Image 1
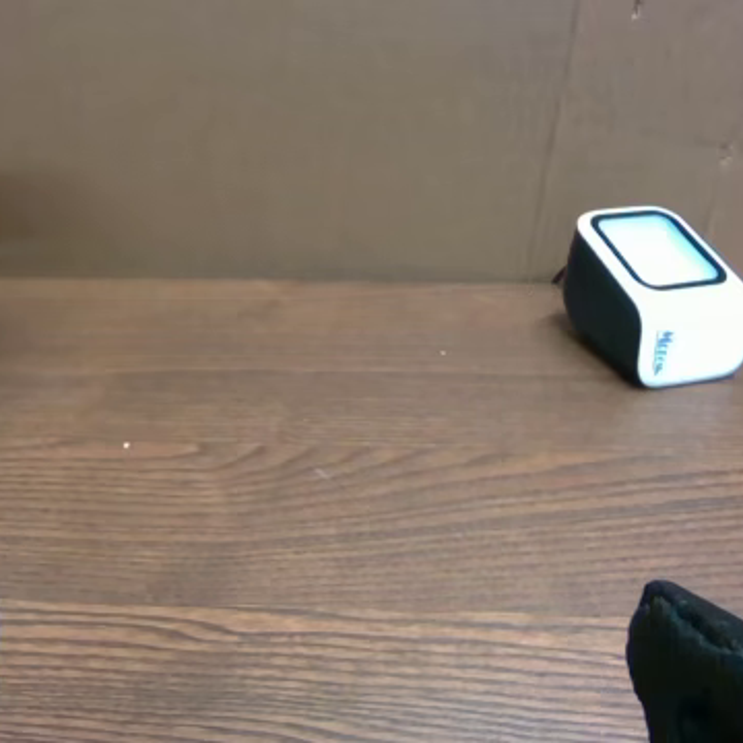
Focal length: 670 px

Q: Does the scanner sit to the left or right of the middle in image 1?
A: Right
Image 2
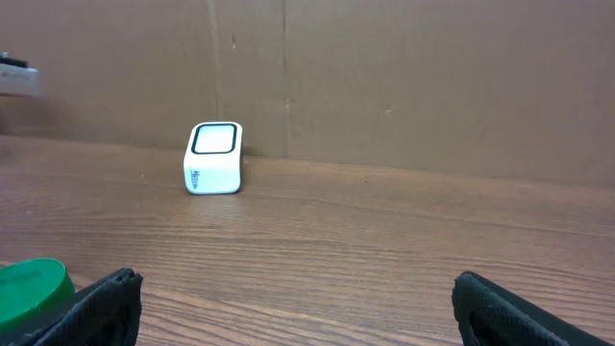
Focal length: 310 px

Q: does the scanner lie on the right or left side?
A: Left
